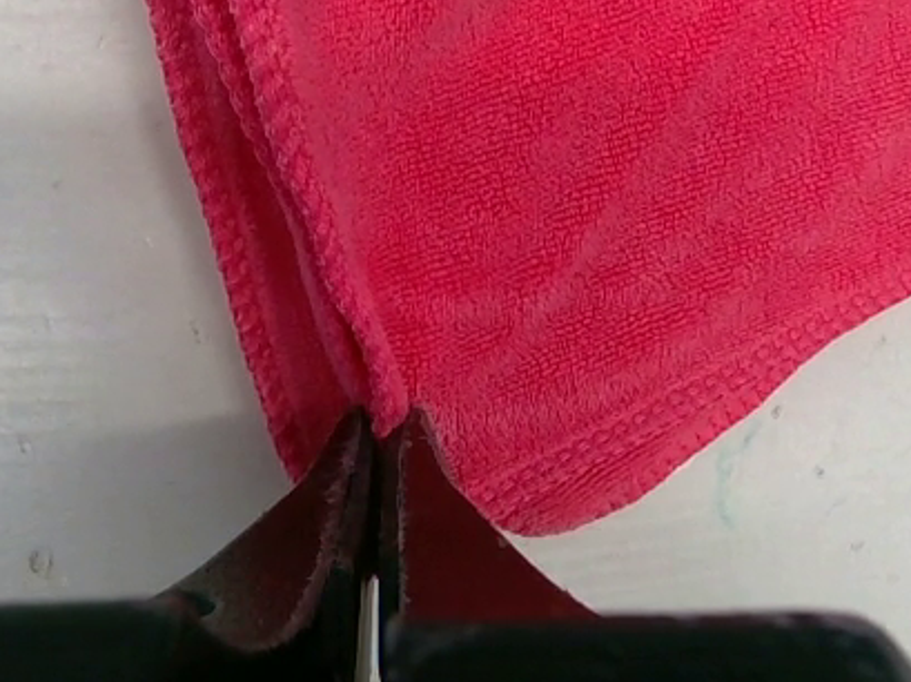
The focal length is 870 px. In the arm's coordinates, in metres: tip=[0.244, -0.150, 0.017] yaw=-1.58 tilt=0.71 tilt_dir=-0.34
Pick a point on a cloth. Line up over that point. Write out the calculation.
Cloth: pixel (598, 65)
Spot straight below the gripper: (381, 410)
Error right in the picture ≈ 0.036 m
Error up in the picture ≈ 0.060 m
Picture right, in the arm's axes = (cos(yaw), sin(yaw)) = (cos(-1.58), sin(-1.58)) = (-0.009, -1.000)
Picture up, in the arm's axes = (-sin(yaw), cos(yaw)) = (1.000, -0.009)
Move = error right × picture right + error up × picture up = 0.036 × (-0.009, -1.000) + 0.060 × (1.000, -0.009) = (0.060, -0.037) m
Target = tip + move = (0.244, -0.150) + (0.060, -0.037) = (0.304, -0.187) m
Distance to move = √(0.060² + (-0.037)²) = 0.070 m
Already lined up (within 0.02 m)? 0.070 ≥ 0.02, so no
